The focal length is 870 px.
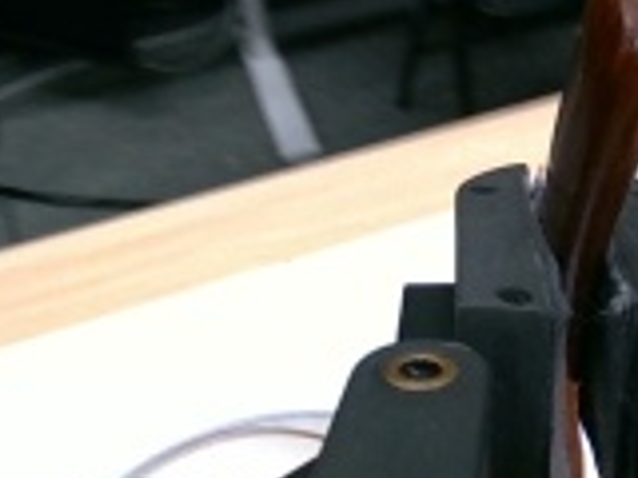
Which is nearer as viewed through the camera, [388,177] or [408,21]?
[388,177]

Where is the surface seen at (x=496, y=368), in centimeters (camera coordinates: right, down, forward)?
(1.7, 1.2, 8.1)

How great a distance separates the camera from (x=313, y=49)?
6.096 ft

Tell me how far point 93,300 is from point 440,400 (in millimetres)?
441

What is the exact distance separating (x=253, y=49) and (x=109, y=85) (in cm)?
30.3

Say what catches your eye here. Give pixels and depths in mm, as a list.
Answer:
- spoon (608, 97): 76 mm

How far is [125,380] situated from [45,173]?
131.4cm

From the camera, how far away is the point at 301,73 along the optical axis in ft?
5.91

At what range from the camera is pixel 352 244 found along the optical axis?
0.46m

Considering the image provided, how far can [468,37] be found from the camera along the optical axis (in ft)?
3.90

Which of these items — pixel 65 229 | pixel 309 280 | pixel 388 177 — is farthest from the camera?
pixel 65 229

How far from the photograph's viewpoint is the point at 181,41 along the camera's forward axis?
77.01 inches

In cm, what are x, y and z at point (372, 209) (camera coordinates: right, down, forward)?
(3.3, -1.8, 51.2)

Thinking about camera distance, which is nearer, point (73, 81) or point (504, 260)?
point (504, 260)

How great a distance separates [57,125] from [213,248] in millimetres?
1355

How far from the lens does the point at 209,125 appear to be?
5.626ft

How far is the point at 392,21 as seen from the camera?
1.92m

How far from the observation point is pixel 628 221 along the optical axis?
0.309 feet
